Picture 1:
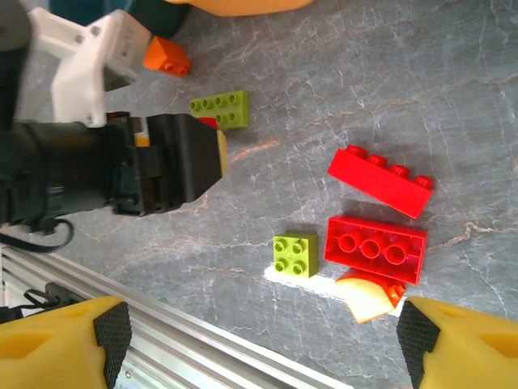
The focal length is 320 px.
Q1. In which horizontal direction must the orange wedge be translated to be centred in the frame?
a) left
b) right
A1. a)

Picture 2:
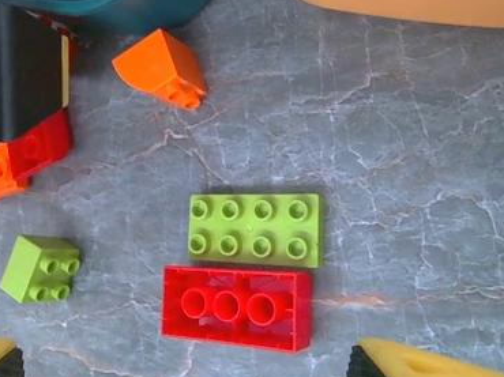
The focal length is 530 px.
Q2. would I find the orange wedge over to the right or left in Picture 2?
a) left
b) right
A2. a)

